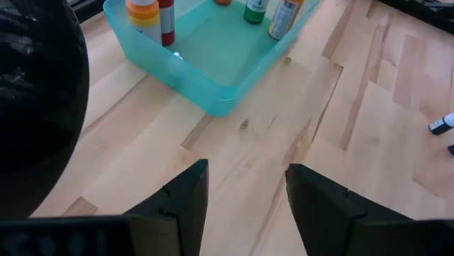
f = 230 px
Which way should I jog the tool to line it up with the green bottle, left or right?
right

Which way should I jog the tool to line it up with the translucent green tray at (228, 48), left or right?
left

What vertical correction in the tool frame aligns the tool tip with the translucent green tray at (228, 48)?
52 mm up

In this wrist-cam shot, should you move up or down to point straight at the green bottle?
up

